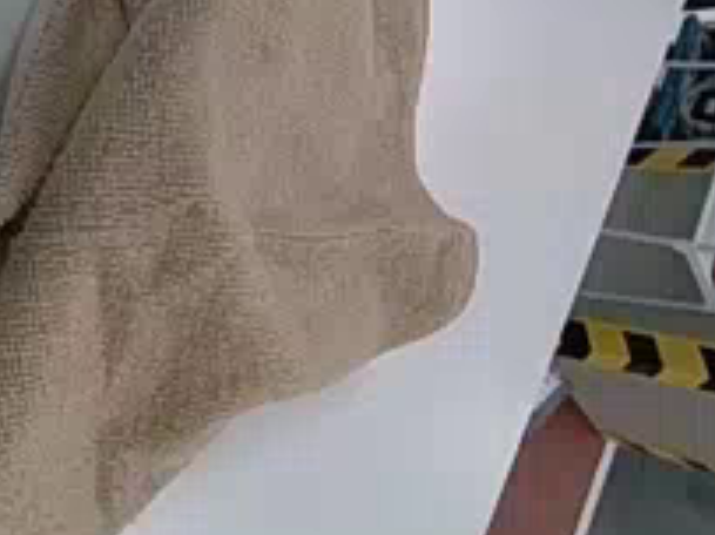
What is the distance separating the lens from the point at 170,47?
0.223 m

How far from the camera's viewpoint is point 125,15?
0.791 ft

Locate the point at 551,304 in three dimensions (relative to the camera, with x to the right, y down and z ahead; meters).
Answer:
(0.127, 0.024, 0.544)

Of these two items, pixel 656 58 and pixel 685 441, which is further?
pixel 685 441

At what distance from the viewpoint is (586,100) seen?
0.546 meters

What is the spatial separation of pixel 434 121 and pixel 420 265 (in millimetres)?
114

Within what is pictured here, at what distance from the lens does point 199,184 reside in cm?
23.3

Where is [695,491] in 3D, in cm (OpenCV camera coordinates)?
(156.5, 104.7, 398.0)

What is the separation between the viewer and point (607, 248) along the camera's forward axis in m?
2.406

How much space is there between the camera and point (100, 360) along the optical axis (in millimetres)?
232

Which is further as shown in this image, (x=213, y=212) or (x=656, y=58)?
(x=656, y=58)

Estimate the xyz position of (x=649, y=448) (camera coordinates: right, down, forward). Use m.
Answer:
(0.965, 0.606, 2.812)

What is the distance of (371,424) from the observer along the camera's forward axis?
39.9 centimetres

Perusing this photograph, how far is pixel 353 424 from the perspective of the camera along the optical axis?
1.275ft

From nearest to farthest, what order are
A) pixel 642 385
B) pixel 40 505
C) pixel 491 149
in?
1. pixel 40 505
2. pixel 491 149
3. pixel 642 385

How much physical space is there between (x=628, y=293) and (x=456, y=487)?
195.0 centimetres

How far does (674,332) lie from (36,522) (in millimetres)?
2172

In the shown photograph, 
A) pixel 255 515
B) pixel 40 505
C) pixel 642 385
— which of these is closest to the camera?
pixel 40 505

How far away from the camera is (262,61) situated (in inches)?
10.14

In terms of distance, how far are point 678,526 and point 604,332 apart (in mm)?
1992

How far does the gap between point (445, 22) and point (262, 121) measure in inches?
6.97

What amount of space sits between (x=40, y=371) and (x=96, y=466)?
4.9cm
